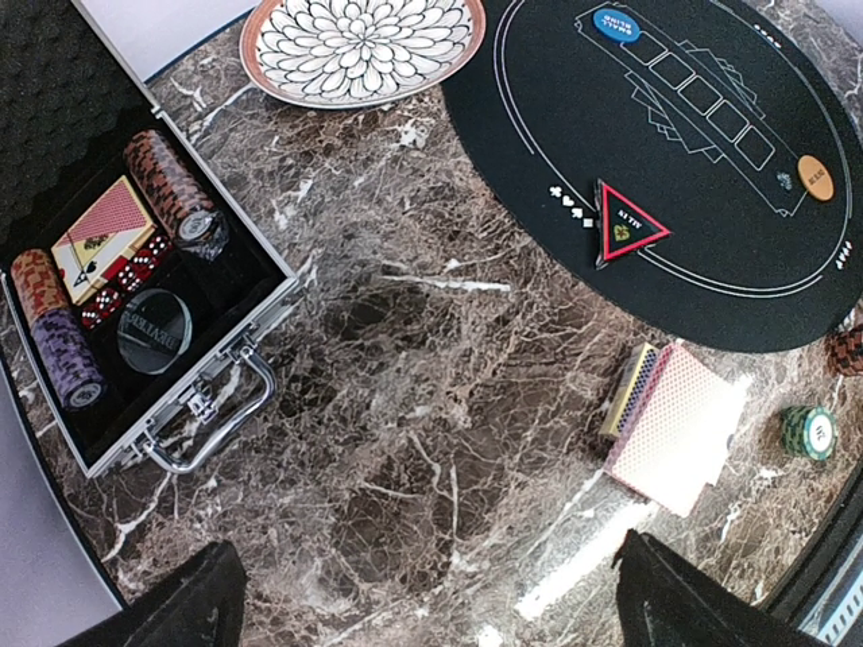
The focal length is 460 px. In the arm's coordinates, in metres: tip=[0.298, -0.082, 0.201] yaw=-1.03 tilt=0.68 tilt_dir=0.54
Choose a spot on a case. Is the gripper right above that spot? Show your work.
Case: at (73, 104)
Going straight down, the gripper lands at: (429, 489)
Gap right in the image: about -0.255 m
Gap up in the image: about 0.253 m
Image right, in the arm's axes = (cos(yaw), sin(yaw)) = (cos(-1.03), sin(-1.03)) = (0.515, -0.857)
Image up, in the arm's axes = (-sin(yaw), cos(yaw)) = (0.857, 0.515)
Move = gap right * image right + gap up * image up = -0.255 * (0.515, -0.857) + 0.253 * (0.857, 0.515) = (0.085, 0.349) m
Target = tip + move = (0.298, -0.082) + (0.085, 0.349) = (0.383, 0.267) m
Distance to move = sqrt(0.085^2 + 0.349^2) = 0.359 m
Lined up (within 0.02 m)? 0.359 >= 0.02, so no
